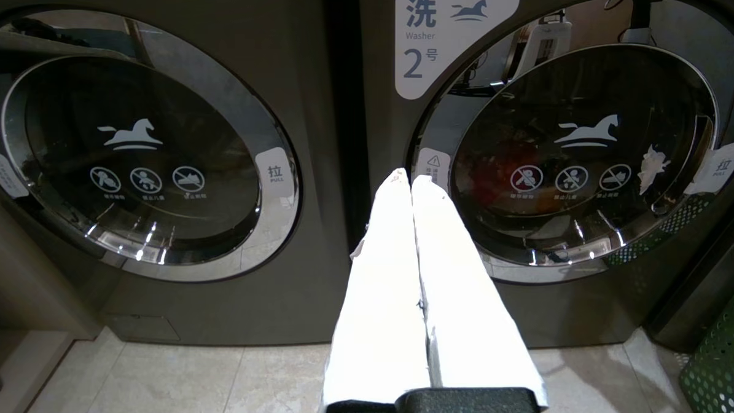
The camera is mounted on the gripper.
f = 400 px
pixel <416, 12> compared to pixel <335, 177>, nearer:
pixel <416, 12>
pixel <656, 361> depth estimate:
101 cm
more remote of pixel <723, 88> and pixel <85, 400>:
pixel <85, 400>
viewer distance to pixel <331, 180>:
75 cm
lens-to-pixel <166, 412> distance:
100 cm
